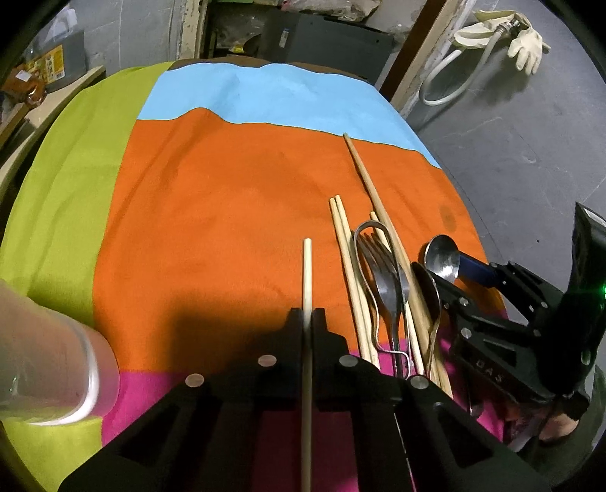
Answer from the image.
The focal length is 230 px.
The depth at the fork at pixel (373, 257) is 144 mm.
The estimated depth of the oval spoon at pixel (426, 288) from the camera is 144 mm.
In camera coordinates, the point at (461, 399) has a depth of 115 mm.
Behind the point at (329, 387), at a greater camera distance, sits the pale chopstick at pixel (307, 273), by 65 mm.
In camera coordinates, the point at (256, 220) has a depth of 140 mm.
The point at (301, 151) has a depth from the camera of 182 mm.
The z-distance from the camera to the point at (414, 69) is 536 mm.
Measured from the camera, the closer of the point at (308, 422) and the point at (462, 239) is the point at (308, 422).
